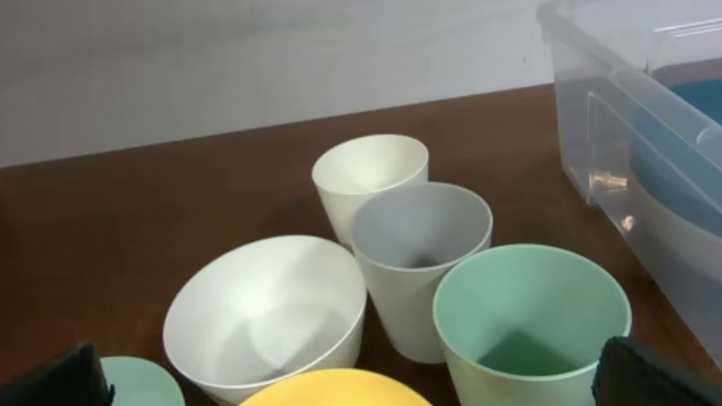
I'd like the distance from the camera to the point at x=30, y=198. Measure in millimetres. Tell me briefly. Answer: The depth of the point at x=30, y=198 is 593 millimetres.
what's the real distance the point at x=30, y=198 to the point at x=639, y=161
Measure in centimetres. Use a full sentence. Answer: The vector from the point at x=30, y=198 to the point at x=639, y=161 has a length of 62.3 centimetres.
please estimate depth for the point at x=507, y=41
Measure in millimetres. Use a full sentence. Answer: The point at x=507, y=41 has a depth from the camera of 571 millimetres.
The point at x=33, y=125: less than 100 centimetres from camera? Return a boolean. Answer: True
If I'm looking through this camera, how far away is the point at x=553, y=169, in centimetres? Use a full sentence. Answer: The point at x=553, y=169 appears at a camera distance of 44.1 centimetres.
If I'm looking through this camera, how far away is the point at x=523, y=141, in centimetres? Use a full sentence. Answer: Relative to the camera, the point at x=523, y=141 sits at a depth of 49.3 centimetres.
